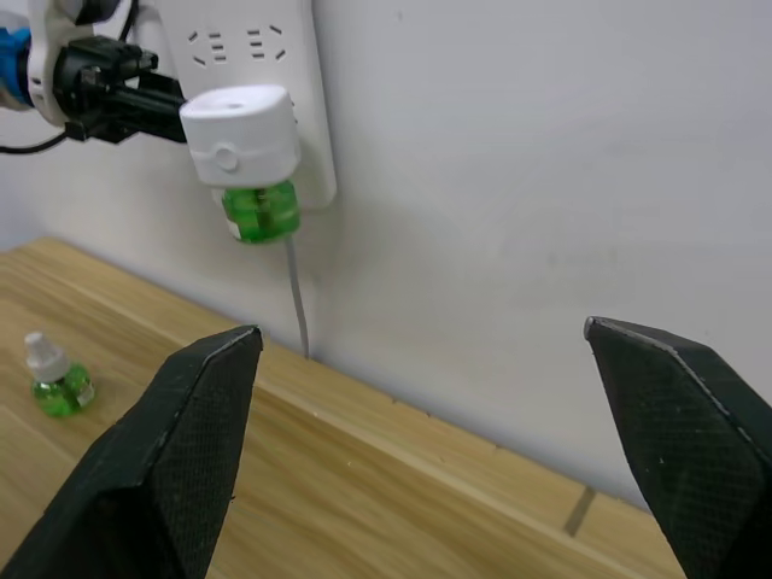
> Where should a robot be, right or left of the white cap located at (46, 361), to pull it away from the side edge of the picture it's nearest?
right
> Which side of the white cap located at (46, 361) do I nudge, right or left, so it ends up farther from the middle of the image?
right
